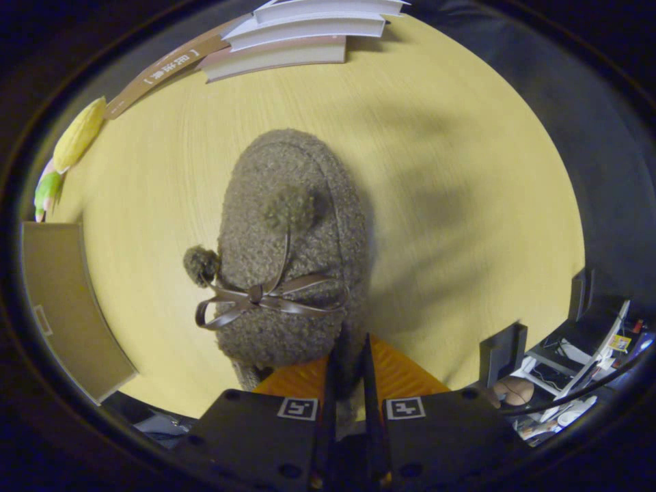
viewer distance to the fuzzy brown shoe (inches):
4
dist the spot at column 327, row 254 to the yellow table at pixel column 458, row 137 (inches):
7
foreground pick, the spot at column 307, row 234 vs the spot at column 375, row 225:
spot at column 307, row 234
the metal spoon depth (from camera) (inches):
not in this picture
